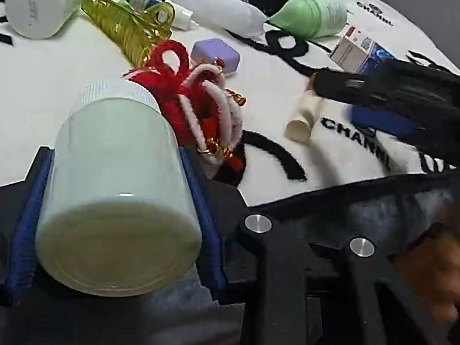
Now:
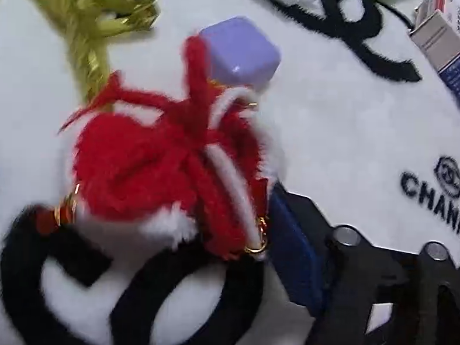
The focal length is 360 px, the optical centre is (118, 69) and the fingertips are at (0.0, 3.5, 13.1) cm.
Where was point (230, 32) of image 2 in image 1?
[211, 43]
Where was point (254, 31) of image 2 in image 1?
[224, 44]
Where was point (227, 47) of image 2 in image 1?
[209, 49]
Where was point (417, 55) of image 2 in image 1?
[333, 66]
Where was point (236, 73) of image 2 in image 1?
[215, 60]
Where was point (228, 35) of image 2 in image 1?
[210, 45]
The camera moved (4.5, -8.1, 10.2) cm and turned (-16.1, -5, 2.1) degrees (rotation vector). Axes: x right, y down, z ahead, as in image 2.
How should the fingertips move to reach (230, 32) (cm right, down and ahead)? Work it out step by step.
In image 1: (211, 43)
Lens distortion: small
Corrected for the turn = (211, 43) rotated by (16.1, 5, -2.1) degrees = (250, -70)
Parallax in y = -70 − 32 = -102 px
Pixels from centre = -70 − 69 = -139 px
Depth = (focal length × move down − pixels from centre × move ahead) / parallax = (360 × (-8.1) − (-139) × 10.2) / (-102) = (-2916 − (-1417.8)) / (-102) = -1498.2 / (-102) = 14.7 cm
Right of the camera ≈ 4.7 cm
Down from the camera ≈ -1.6 cm
From the fingertips = (right, down, depth) − fingertips = (4.7, -1.6, 14.7) − (0.0, 3.5, 13.1) = (4.7, -5.1, 1.6) cm
Would closing now pinch that exact spot? no
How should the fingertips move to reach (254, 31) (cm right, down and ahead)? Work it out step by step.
In image 1: (224, 44)
Lens distortion: small
Corrected for the turn = (224, 44) rotated by (16.1, 5, -2.1) degrees = (264, -70)
Parallax in y = -70 − 31 = -101 px
Pixels from centre = -70 − 69 = -139 px
Depth = (focal length × move down − pixels from centre × move ahead) / parallax = (360 × (-8.1) − (-139) × 10.2) / (-101) = (-2916 − (-1417.8)) / (-101) = -1498.2 / (-101) = 14.8 cm
Right of the camera ≈ 6.0 cm
Down from the camera ≈ -1.7 cm
From the fingertips = (right, down, depth) − fingertips = (6.0, -1.7, 14.8) − (0.0, 3.5, 13.1) = (6.0, -5.2, 1.7) cm
Would closing now pinch that exact spot? no
